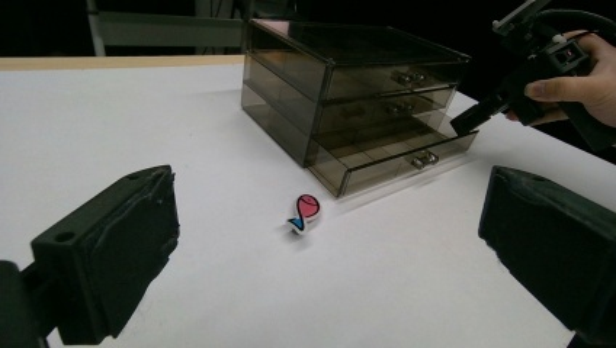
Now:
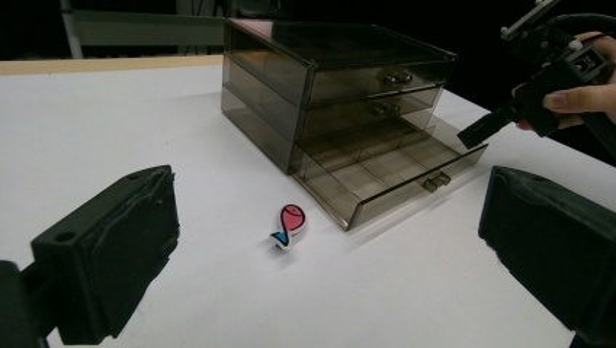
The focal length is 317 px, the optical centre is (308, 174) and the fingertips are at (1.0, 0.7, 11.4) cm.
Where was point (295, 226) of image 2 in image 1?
[310, 214]
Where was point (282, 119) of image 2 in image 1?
[300, 114]
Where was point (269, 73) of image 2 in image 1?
[289, 71]
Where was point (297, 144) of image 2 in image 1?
[313, 138]
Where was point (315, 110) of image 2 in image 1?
[332, 107]
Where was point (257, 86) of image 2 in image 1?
[278, 83]
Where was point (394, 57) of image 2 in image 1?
[408, 57]
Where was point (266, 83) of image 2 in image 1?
[286, 80]
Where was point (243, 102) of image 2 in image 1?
[263, 98]
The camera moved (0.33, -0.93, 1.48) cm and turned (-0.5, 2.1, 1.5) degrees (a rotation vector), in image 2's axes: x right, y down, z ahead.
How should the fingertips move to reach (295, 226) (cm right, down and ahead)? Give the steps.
Same point in image 1: (310, 214)
Lens distortion: small
Corrected for the turn = (310, 214) rotated by (0.5, -2.1, -1.5) degrees = (299, 211)
Disparity in y = 211 − 226 = -15 px
Pixels from centre = 211 − 174 = 37 px
Depth = (focal length × move down − pixels from centre × move ahead) ÷ disparity = (317 × (-0.93) − 37 × 1.48) ÷ (-15) = (-294.81 − 54.76) ÷ (-15) = -349.57 ÷ (-15) = 23.3 cm
Right of the camera = (x − centre x) × depth ÷ focal length = (295 − 308) × 23.3 ÷ 317 = -1.0 cm
Down from the camera = (y − centre y) × depth ÷ focal length = (226 − 174) × 23.3 ÷ 317 = 3.8 cm
Offset = (right, down, depth) − fingertips = (-1.0, 3.8, 23.3) − (1.0, 0.7, 11.4) = (-2.0, 3.1, 11.9) cm
Is that point where the fingertips would close? no
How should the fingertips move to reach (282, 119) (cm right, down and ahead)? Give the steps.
Same point in image 1: (300, 114)
Lens distortion: small
Corrected for the turn = (300, 114) rotated by (0.5, -2.1, -1.5) degrees = (287, 111)
Disparity in y = 111 − 119 = -8 px, too small to triangulate
Depth ≈ 27.8 cm
Right of the camera = (x − centre x) × depth ÷ focal length = (282 − 308) × 27.8 ÷ 317 = -2.3 cm
Down from the camera = (y − centre y) × depth ÷ focal length = (119 − 174) × 27.8 ÷ 317 = -4.8 cm
Offset = (right, down, depth) − fingertips = (-2.3, -4.8, 27.8) − (1.0, 0.7, 11.4) = (-3.3, -5.5, 16.4) cm
Is that point where the fingertips would close? no
